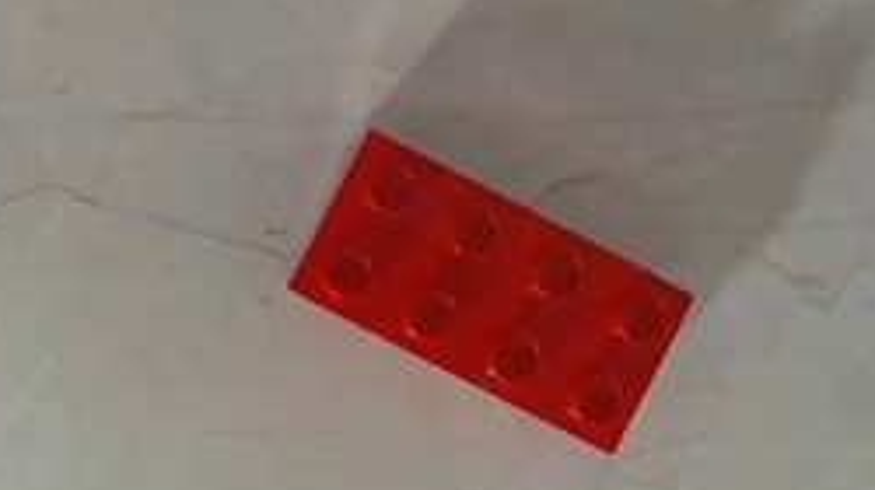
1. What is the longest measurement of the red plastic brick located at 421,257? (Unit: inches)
~2.5 inches.
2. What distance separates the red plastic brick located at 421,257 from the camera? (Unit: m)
~0.235 meters.
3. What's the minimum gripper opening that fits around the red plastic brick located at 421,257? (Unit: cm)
~3.1 centimeters.
